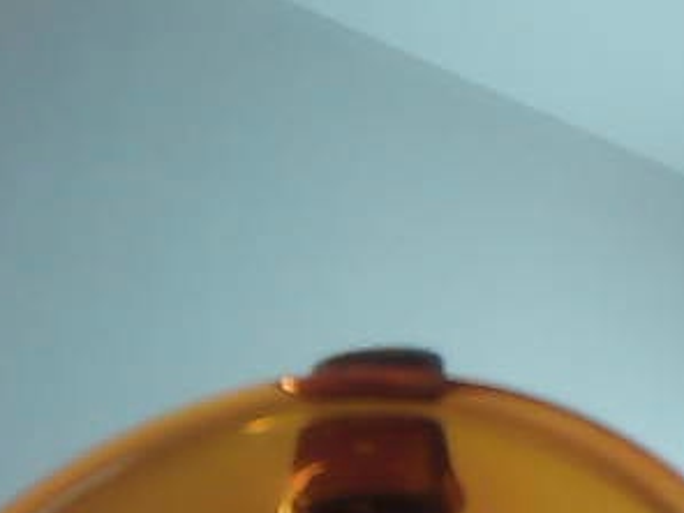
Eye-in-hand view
Relative to the camera, the point at [583, 181] sits at a depth of 2.51 meters.
The range from the camera to the point at [620, 61] is 2.40 meters.
Of the point at [132, 389] and the point at [486, 269], nearest the camera position is the point at [132, 389].
Of the point at [86, 280] and the point at [534, 10], the lower depth value goes to the point at [86, 280].
The distance between the lens and the point at [253, 91] is 2.42 meters.
